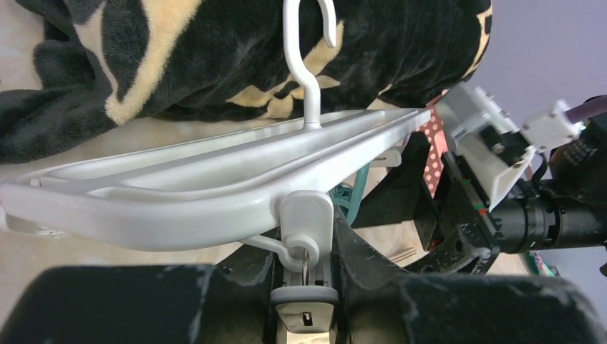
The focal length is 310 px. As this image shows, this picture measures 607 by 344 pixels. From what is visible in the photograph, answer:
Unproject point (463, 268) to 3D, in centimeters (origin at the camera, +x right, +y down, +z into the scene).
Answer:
(9.4, 5.8, 18.6)

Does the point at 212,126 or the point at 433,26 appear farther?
the point at 433,26

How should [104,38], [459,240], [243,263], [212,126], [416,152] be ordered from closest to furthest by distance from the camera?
1. [243,263]
2. [104,38]
3. [459,240]
4. [416,152]
5. [212,126]

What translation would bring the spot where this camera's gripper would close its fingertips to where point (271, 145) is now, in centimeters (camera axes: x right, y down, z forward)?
(-2.0, -3.4, 1.7)

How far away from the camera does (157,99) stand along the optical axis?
0.562 feet

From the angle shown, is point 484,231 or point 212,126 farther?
point 212,126

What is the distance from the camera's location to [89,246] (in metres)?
0.210

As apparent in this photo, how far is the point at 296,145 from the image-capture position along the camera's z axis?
0.599 feet

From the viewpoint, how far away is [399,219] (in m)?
0.299

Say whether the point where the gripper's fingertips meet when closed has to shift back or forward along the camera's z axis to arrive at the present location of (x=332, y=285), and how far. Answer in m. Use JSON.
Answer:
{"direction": "back", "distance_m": 0.057}

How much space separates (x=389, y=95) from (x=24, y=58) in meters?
0.451

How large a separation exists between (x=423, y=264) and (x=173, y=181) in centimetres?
16.9

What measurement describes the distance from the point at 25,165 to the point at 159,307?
228 millimetres

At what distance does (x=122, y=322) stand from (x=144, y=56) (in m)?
0.160

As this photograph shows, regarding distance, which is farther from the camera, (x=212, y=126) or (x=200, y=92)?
(x=212, y=126)

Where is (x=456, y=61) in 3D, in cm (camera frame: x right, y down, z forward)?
(23.1, -17.3, 47.9)

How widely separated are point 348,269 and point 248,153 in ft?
0.307

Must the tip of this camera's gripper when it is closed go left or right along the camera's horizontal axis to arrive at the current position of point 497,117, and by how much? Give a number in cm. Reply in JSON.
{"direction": "right", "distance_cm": 10.7}

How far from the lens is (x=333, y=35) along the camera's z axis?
0.251m

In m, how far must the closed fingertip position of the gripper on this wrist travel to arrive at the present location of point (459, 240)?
0.102

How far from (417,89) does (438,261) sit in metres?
0.385

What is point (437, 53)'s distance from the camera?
419mm

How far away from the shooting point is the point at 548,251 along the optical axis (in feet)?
2.295

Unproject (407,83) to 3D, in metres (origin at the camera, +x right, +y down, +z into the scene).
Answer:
(0.156, -0.140, 0.486)

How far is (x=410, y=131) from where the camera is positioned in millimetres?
249

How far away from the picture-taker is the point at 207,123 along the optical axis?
0.989ft

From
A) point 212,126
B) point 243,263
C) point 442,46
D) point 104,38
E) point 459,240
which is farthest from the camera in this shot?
point 442,46
